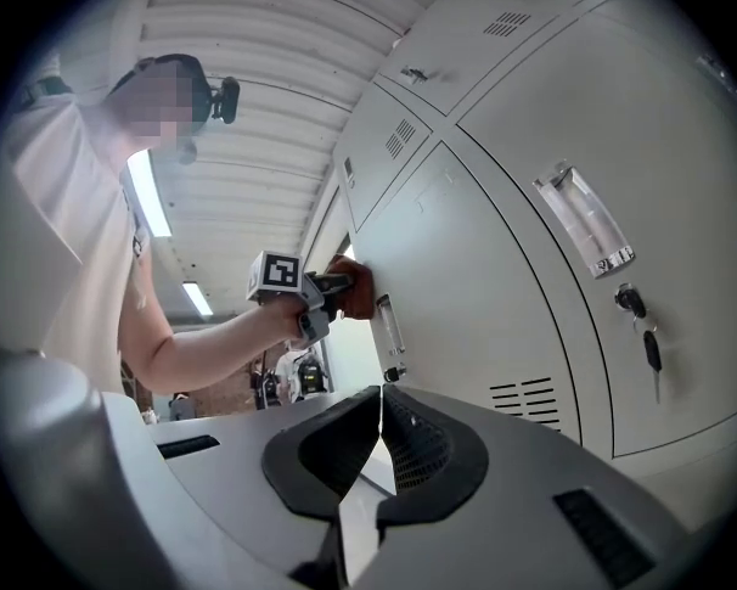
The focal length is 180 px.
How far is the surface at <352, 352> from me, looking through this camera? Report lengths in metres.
2.15
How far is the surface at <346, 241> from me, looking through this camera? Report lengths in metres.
2.33
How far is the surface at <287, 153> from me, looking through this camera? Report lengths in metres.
1.35
